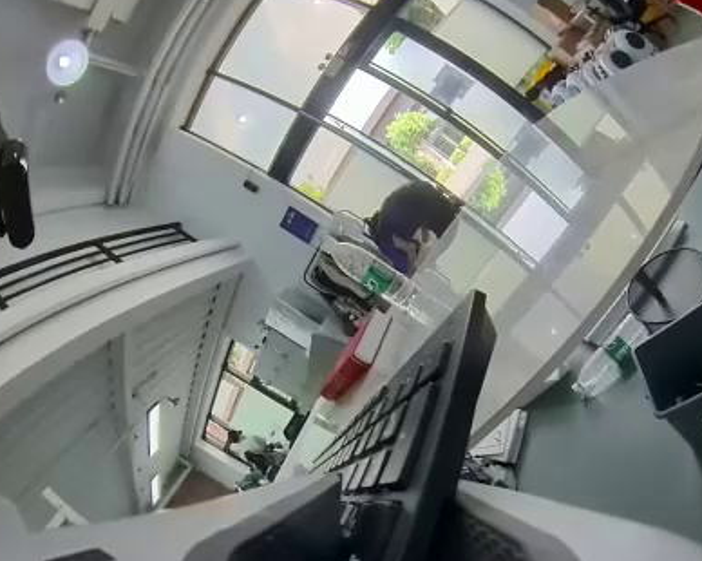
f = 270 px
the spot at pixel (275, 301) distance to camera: 3.49 m.
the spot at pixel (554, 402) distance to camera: 0.71 m.
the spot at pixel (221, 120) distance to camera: 3.66 m.
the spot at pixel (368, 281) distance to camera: 0.56 m.
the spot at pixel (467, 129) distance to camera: 3.01 m.
